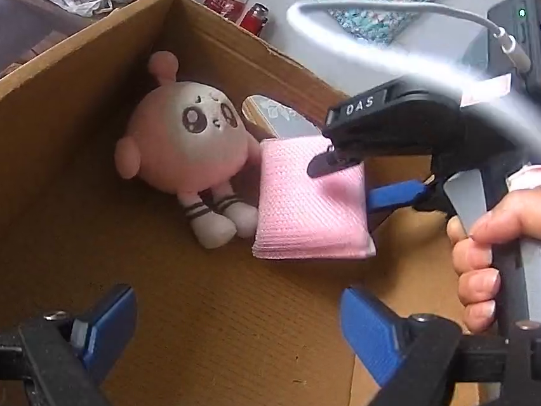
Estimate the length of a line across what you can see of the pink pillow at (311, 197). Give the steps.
Actual size ≈ 7.8 cm
Endpoints: (260, 198), (365, 197)
Apparent size = √((365 - 260)² + (198 - 197)²) = 105 px
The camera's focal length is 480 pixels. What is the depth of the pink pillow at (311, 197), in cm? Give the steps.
Depth = focal length · actual size / apparent size = 480 · 7.8 / 105 = 35.7 cm
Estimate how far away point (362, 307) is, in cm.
12.3
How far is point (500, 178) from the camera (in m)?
0.212
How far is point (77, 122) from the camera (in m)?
0.311
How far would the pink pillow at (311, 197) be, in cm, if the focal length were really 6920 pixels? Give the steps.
Depth = focal length · actual size / apparent size = 6920 · 7.8 / 105 = 514.1 cm
